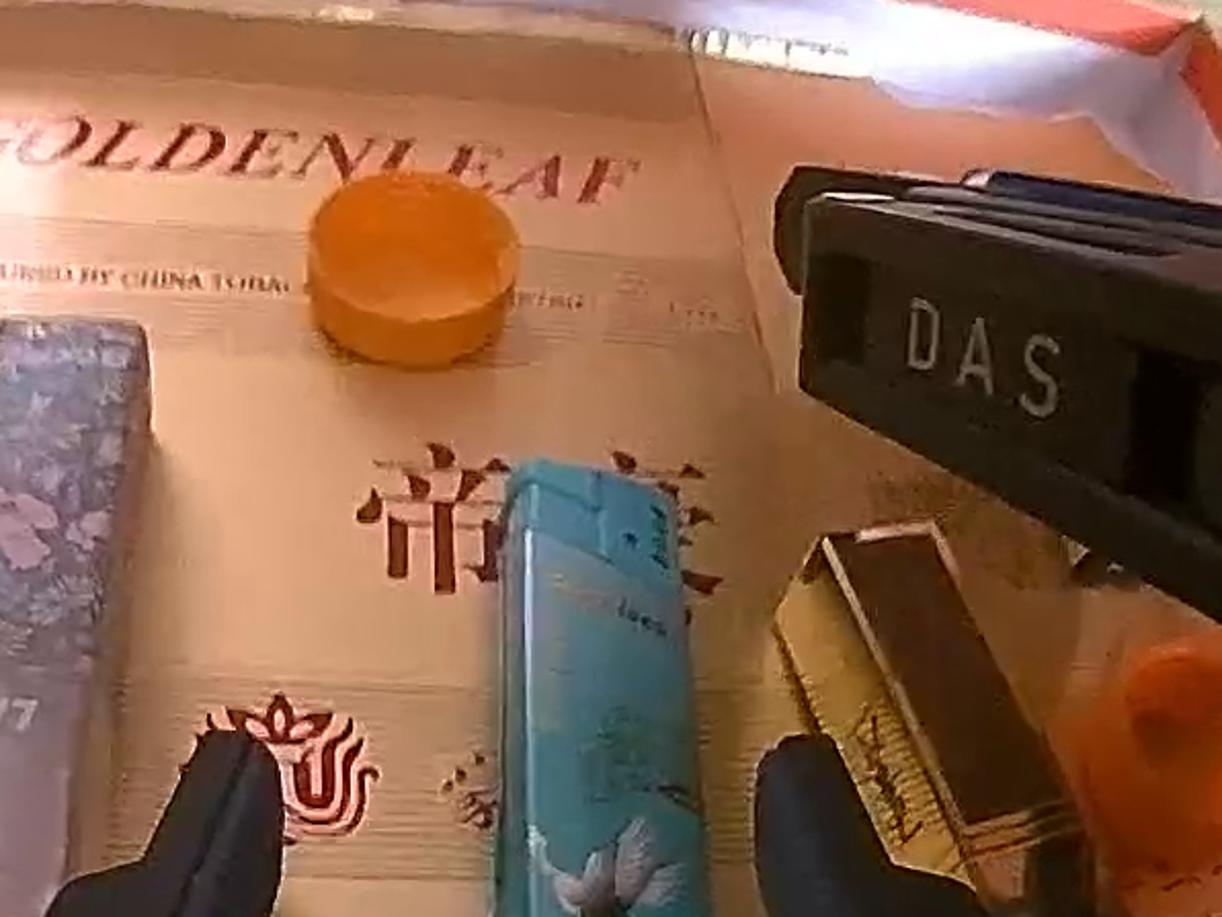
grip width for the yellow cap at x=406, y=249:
3 cm
